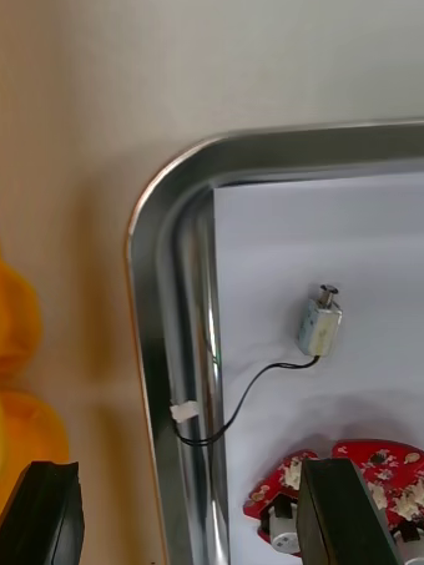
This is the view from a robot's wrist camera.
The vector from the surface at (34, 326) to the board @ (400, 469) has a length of 16.4 cm.
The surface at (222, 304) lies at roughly 19.3 cm from the camera.
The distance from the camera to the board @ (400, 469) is 21.7 cm.
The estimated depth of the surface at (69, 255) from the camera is 18.3 cm.
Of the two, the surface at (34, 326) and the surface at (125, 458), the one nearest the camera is the surface at (34, 326).
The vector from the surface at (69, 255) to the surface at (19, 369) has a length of 5.6 cm.
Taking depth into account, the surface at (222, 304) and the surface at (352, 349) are 5.9 cm apart.
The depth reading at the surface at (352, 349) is 20.7 cm.
